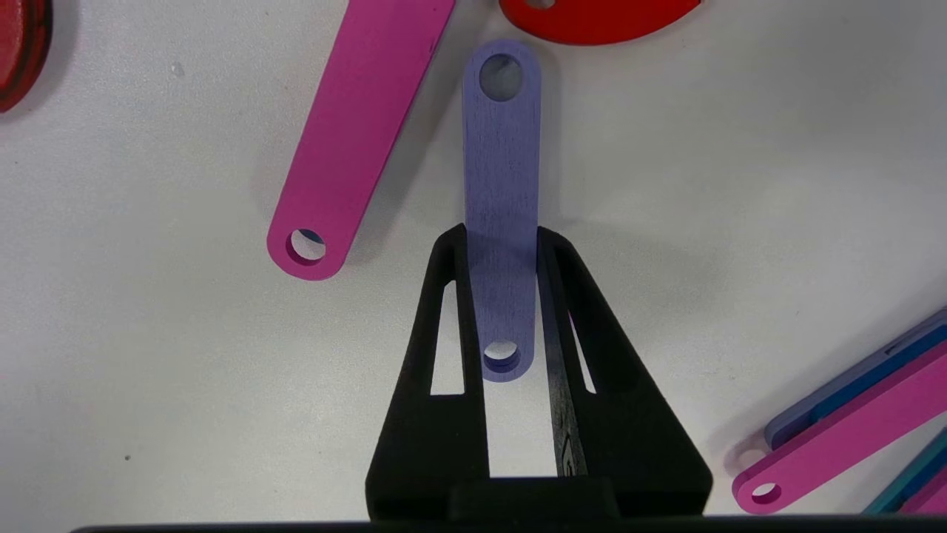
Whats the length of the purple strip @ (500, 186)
3.3in

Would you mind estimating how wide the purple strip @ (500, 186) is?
0.7in

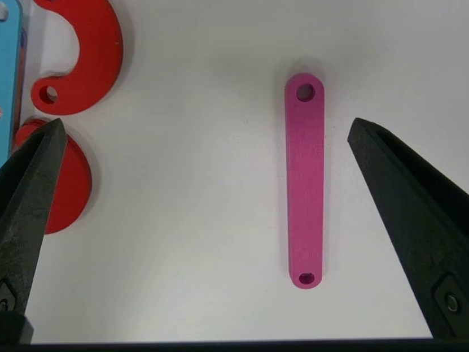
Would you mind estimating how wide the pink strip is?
0.8in

